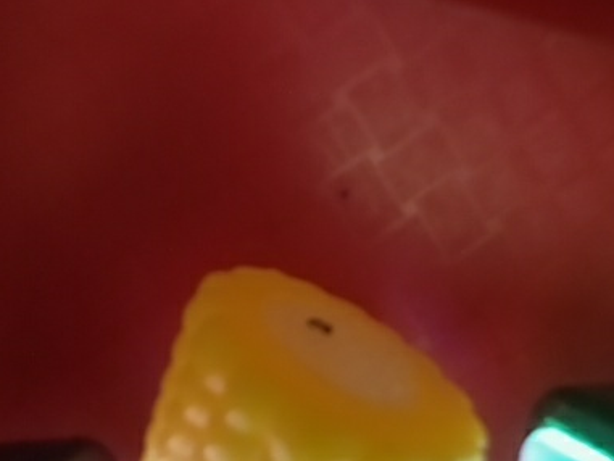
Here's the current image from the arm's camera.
> Tell me the distance from the camera to the surface at [590, 31]. Tell me briefly.
6.9 centimeters.
> Depth of the surface at [369, 269] from the viewer? Tell me briefly.
Somewhere near 7.3 centimeters.
> Calculate the distance from the surface at [542, 129] to the surface at [137, 207]. Tell me briefly.
It's about 5.5 centimeters.
